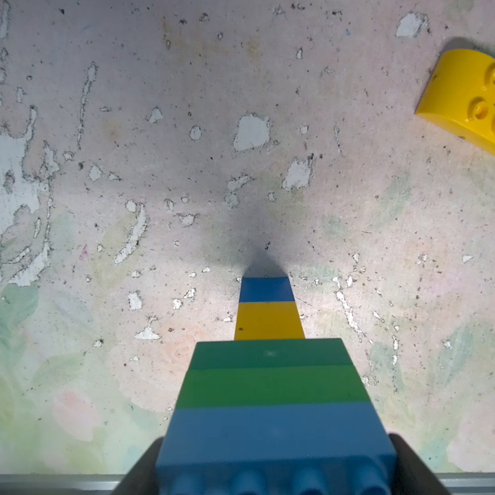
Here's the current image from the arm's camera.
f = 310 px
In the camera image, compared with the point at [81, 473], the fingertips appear higher.
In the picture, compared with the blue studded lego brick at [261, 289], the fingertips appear lower.
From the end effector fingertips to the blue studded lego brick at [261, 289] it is 95 mm.
